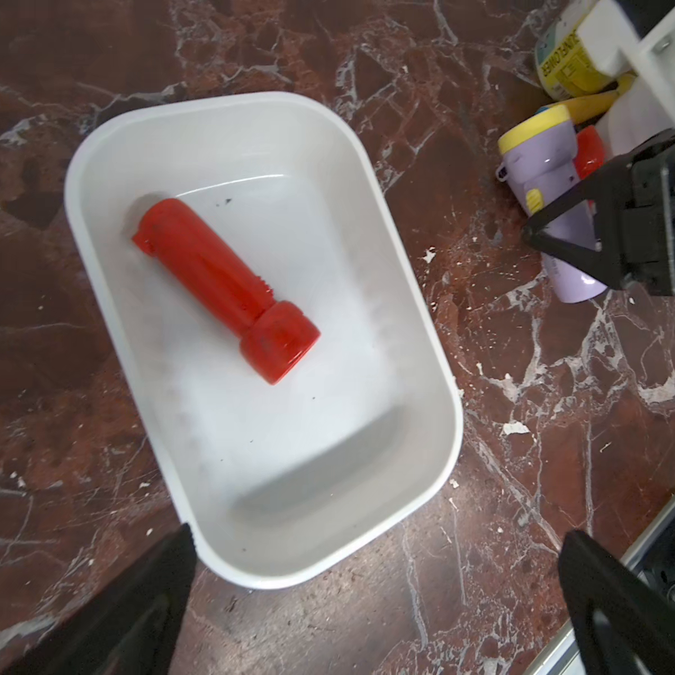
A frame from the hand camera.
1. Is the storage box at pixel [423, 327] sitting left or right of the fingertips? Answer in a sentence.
To line up with the storage box, the gripper must shift right.
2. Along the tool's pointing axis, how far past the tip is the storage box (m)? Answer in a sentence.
Projected onto the approach axis, the distance from the fingertips to the storage box comes to 0.156 meters.
